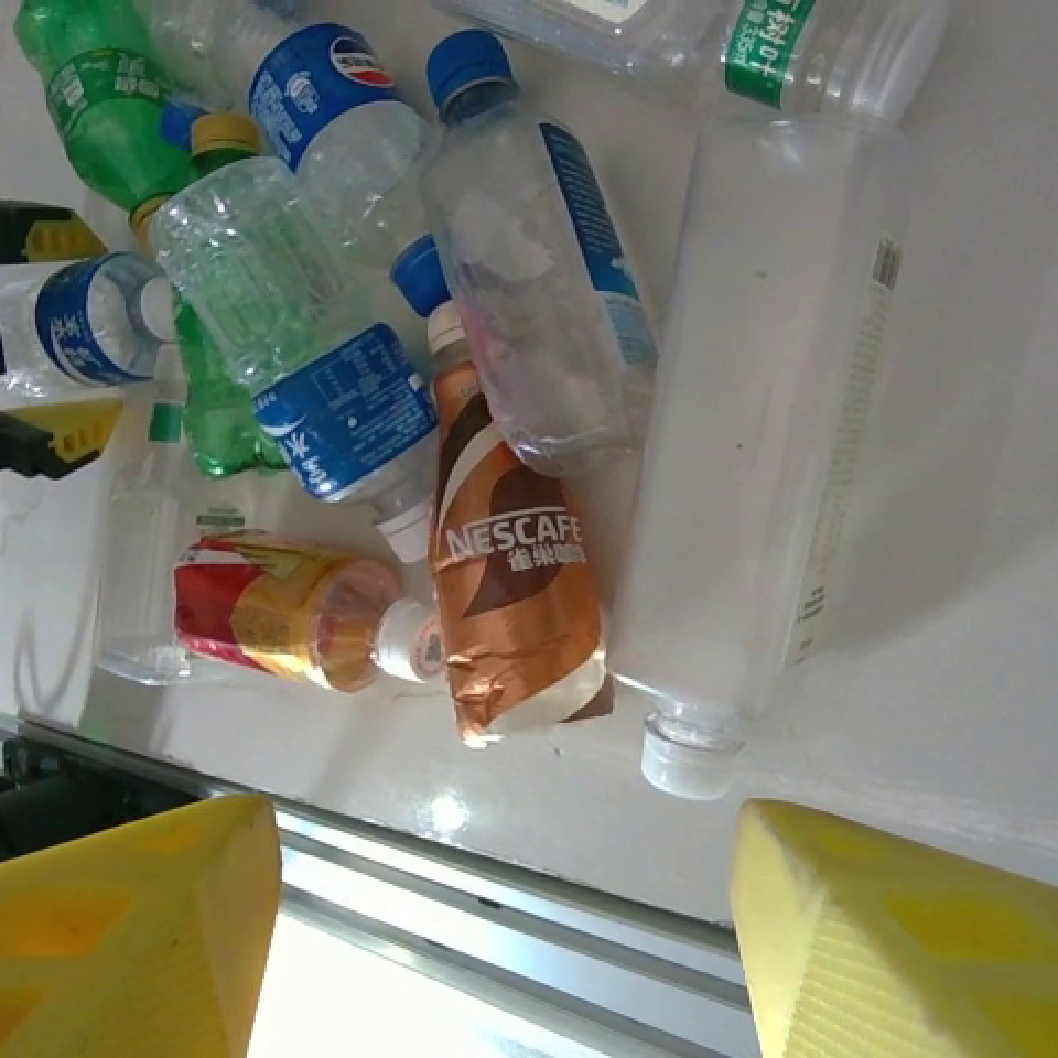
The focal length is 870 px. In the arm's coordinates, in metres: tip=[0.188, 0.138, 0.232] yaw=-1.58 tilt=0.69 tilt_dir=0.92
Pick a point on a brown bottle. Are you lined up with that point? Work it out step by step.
Brown bottle: at (521, 605)
Where the gripper would land, going straight down: (884, 593)
Offset right in the image: about -0.104 m
Offset up in the image: about -0.007 m
Image right, in the arm's axes = (cos(yaw), sin(yaw)) = (cos(-1.58), sin(-1.58)) = (-0.009, -1.000)
Image up, in the arm's axes = (-sin(yaw), cos(yaw)) = (1.000, -0.009)
Move = offset right * image right + offset up * image up = -0.104 * (-0.009, -1.000) + (-0.007) * (1.000, -0.009) = (-0.006, 0.104) m
Goal = tip + move = (0.188, 0.138) + (-0.006, 0.104) = (0.182, 0.242) m
Length of the move = sqrt((-0.006)^2 + 0.104^2) = 0.104 m
Lined up (within 0.02 m)? 0.104 >= 0.02, so no
